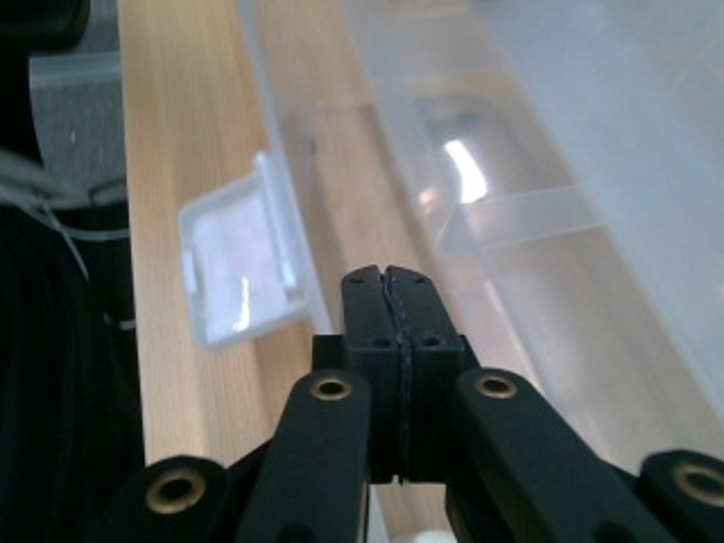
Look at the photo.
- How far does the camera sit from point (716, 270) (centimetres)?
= 31.7
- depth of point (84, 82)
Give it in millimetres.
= 1204
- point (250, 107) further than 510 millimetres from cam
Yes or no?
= No.
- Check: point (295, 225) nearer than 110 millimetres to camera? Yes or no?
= No.
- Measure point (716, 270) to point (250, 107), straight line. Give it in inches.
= 12.7
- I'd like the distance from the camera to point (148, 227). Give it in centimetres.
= 28.6
